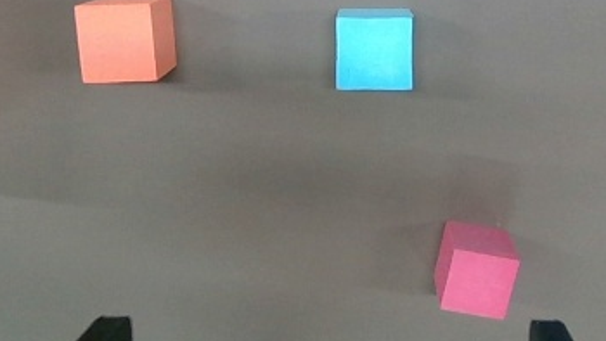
Input: A person stands opposite the camera, facing it. Is 'reach left from the free blue cube at (373, 35)' the right advice for getting the block at (125, 32)?
A) no
B) yes
Output: A
Input: Would turning the camera to the right make the block at (125, 32) drift toward the edge of the frame?
A) yes
B) no
Output: A
